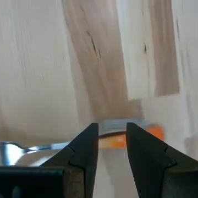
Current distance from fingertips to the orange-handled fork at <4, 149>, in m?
That's about 0.100 meters.

